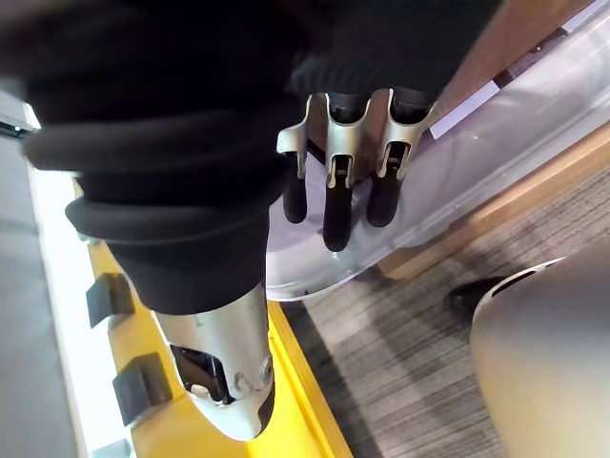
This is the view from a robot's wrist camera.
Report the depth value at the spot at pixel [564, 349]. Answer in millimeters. 115 mm
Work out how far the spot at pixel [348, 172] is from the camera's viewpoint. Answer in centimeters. 11.8 cm
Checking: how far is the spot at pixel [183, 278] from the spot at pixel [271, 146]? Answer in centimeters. 3.4 cm
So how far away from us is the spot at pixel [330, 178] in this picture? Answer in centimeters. 12.2 cm
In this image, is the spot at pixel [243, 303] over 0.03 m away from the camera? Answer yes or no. Yes
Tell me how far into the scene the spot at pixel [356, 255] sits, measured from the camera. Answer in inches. 5.5 in
